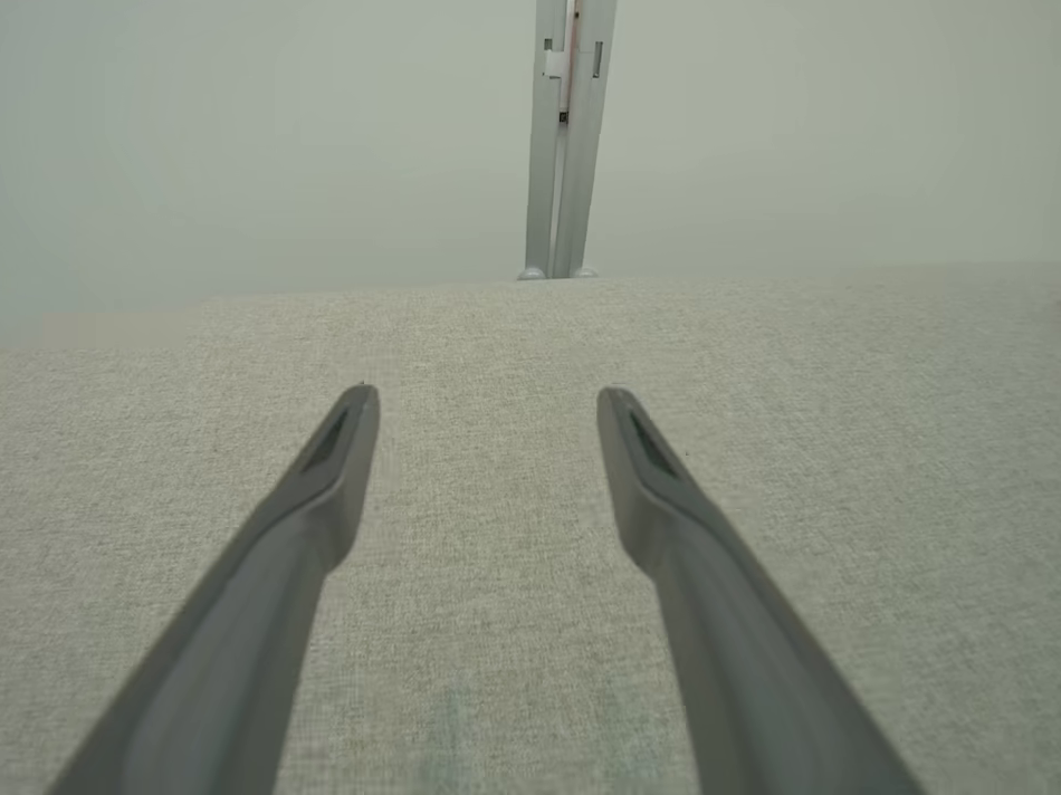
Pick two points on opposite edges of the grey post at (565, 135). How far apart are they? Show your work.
Real size ≈ 8.0 cm
Edge pixels: (529, 133), (598, 137)
Size in pixels = √((598 − 529)² + (137 − 133)²) = 69 px
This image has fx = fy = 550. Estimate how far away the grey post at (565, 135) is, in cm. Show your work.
Distance = focal length × real size ÷ size in pixels = 550 × 8.0 ÷ 69 = 63.8 cm
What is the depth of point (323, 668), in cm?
16.8
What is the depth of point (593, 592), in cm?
18.7
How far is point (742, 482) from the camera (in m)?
0.226
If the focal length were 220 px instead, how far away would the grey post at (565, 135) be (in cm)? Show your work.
Distance = focal length × real size ÷ size in pixels = 220 × 8.0 ÷ 69 = 25.5 cm
